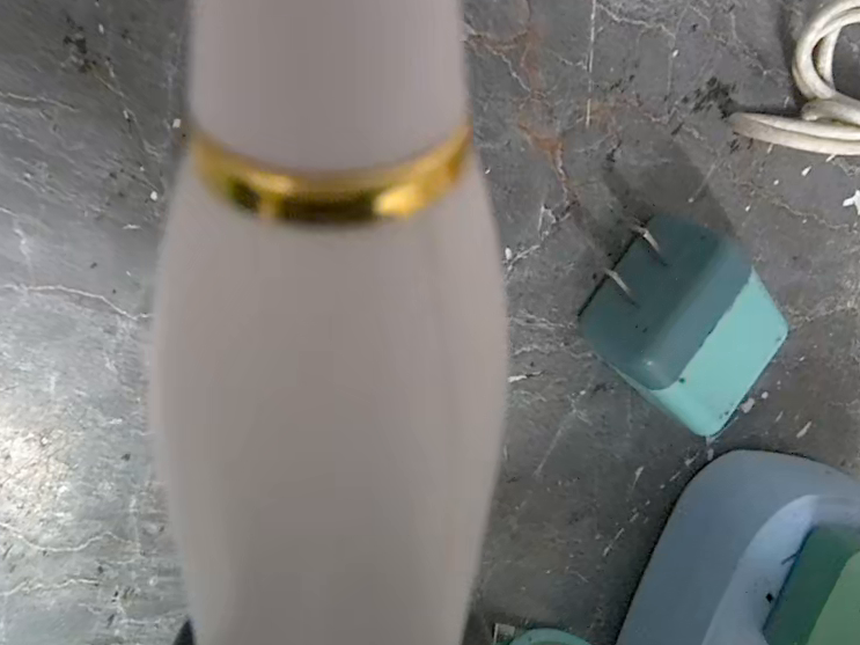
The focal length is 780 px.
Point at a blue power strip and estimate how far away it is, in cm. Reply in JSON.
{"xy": [728, 630], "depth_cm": 24.0}
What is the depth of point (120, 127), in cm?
15.3
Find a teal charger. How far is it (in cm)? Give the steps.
Pixel: (683, 325)
Opposite edges: (613, 264), (762, 373)
Apparent size = sqrt((762 - 613)^2 + (373 - 264)^2) = 185 px
Real size ≈ 5.0 cm
Depth = focal length * real size / apparent size = 780 * 5.0 / 185 = 21.1 cm
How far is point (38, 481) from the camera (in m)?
0.17
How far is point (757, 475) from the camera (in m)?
0.25
